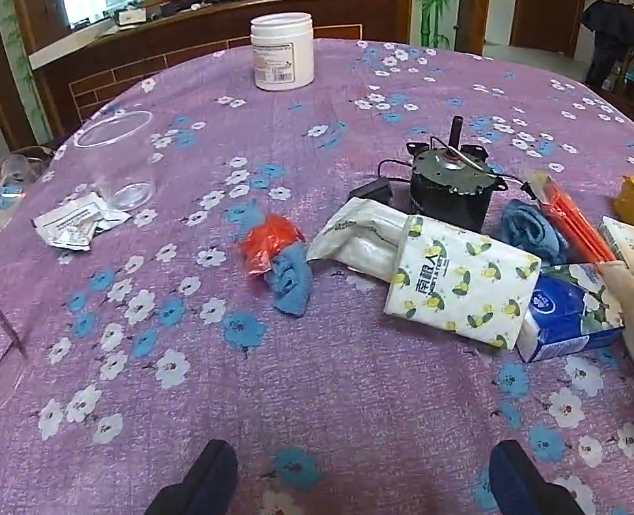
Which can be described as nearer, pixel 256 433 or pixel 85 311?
pixel 256 433

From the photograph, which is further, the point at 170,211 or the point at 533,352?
the point at 170,211

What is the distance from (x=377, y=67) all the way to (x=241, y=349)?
55.5 cm

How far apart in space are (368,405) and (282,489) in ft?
0.203

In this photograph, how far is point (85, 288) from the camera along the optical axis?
0.278 m

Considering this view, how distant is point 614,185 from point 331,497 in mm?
418

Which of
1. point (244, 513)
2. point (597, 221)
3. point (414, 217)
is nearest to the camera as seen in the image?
point (244, 513)

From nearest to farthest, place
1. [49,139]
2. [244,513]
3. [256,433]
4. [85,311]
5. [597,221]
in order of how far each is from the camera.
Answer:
[244,513], [256,433], [85,311], [597,221], [49,139]

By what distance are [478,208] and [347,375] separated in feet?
0.458

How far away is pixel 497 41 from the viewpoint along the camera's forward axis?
4000mm

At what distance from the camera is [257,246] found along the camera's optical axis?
0.240m

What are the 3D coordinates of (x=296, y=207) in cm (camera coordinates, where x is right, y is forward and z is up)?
(-1.6, 29.9, 3.8)

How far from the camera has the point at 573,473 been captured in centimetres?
14.8

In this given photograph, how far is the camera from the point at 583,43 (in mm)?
3636

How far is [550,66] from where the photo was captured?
338.8cm

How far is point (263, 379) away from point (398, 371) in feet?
0.243

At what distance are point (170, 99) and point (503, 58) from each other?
3.985 meters

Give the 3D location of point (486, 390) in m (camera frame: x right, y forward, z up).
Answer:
(0.090, 0.191, -0.069)

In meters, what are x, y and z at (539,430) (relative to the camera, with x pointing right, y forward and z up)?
(0.116, 0.169, -0.086)

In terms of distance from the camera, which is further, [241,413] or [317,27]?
[317,27]

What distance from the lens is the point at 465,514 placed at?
0.471 ft

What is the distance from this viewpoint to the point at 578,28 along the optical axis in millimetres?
3658

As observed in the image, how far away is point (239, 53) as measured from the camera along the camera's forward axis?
615 millimetres
